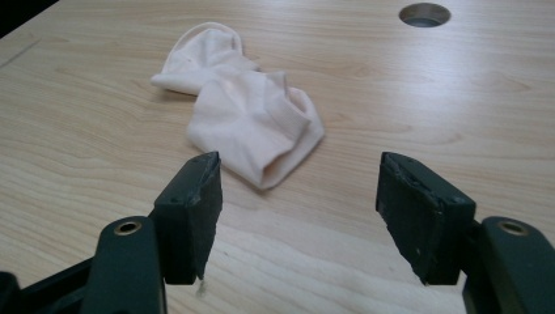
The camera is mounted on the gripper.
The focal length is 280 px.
Prompt: Work out how far point (148, 185) is from the camera's viewpoint. Report lengths in inches.
Response: 8.4 inches.

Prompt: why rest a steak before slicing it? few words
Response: so it keeps more of its juices

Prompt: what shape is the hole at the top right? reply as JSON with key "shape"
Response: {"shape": "round"}

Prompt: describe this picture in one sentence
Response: A crumpled pale pinkish-white piece of fabric lies on a light wood-grain table in front of two dark gripper fingers.

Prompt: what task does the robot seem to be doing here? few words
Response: probably picking up or folding fabric

